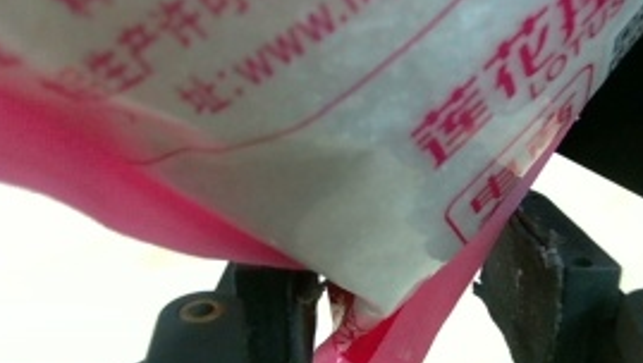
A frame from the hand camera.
Question: Looking at this photo, is the spot at (522, 314) or the spot at (113, 337) farther from where the picture was taken? Use a full sentence.
Answer: For the spot at (522, 314) versus the spot at (113, 337), the deeper object is the spot at (113, 337).

Question: What depth would a depth sensor at the camera report for the spot at (144, 340)? Give it in centimetres. Use a full sentence.
Answer: The spot at (144, 340) has a depth from the camera of 16.4 cm.

Question: In this picture, how far from the camera is the spot at (553, 352)? Give it in centimetres. Tell me briefly.
Answer: The camera depth at the spot at (553, 352) is 7.4 cm.

Question: Which one is closer up, the spot at (608, 271) or the spot at (13, 194)? Use a full sentence.
Answer: The spot at (608, 271) and the spot at (13, 194) differ in depth, and the closer of them is the spot at (608, 271).

Question: What depth would a depth sensor at the camera report for the spot at (235, 325)? Give it in centimetres. Use a full sentence.
Answer: Judging by eye, the spot at (235, 325) is 6.6 cm from the camera.

